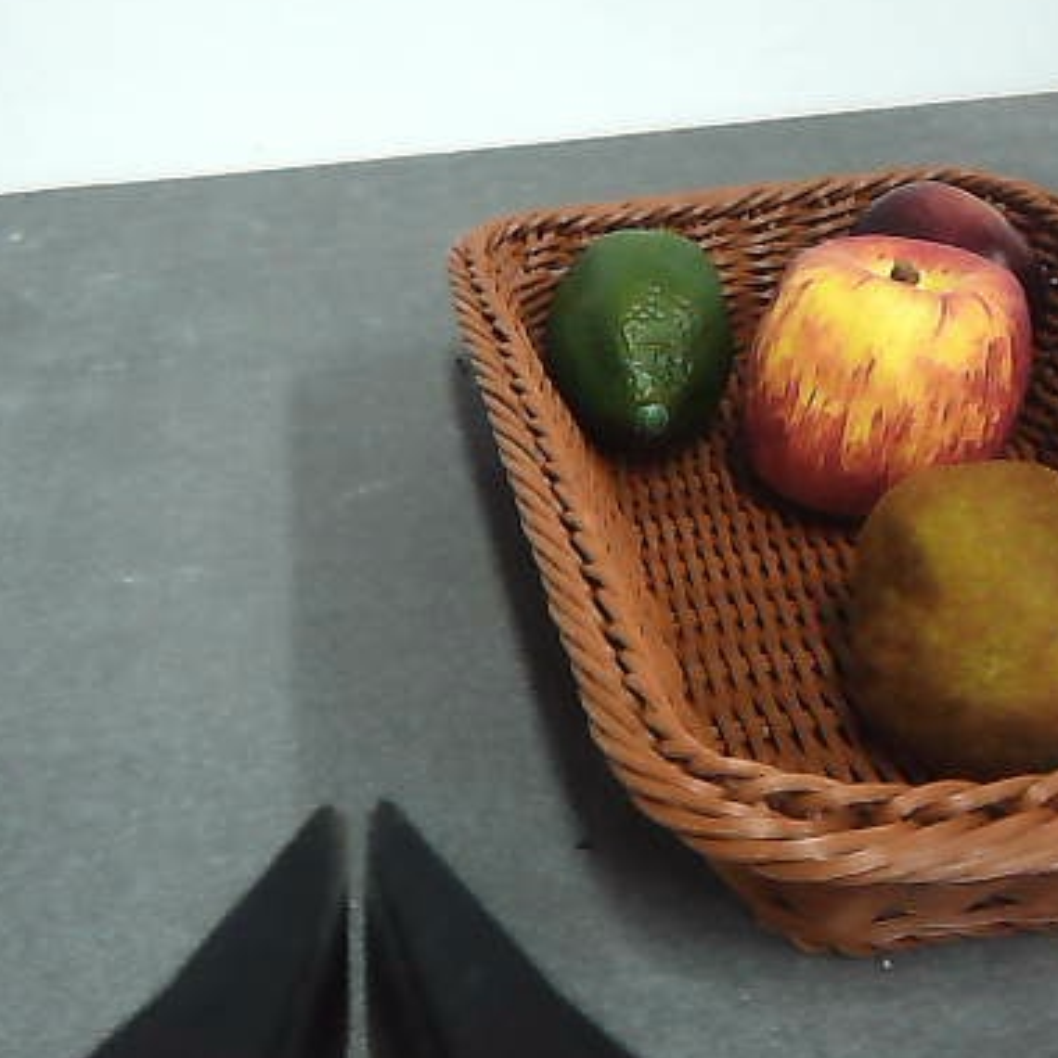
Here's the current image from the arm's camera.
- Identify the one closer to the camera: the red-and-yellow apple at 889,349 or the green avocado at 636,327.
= red-and-yellow apple
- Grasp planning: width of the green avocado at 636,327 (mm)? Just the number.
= 53
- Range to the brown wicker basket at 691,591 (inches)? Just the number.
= 13.0
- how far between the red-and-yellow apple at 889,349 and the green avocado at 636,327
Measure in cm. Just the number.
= 7.4
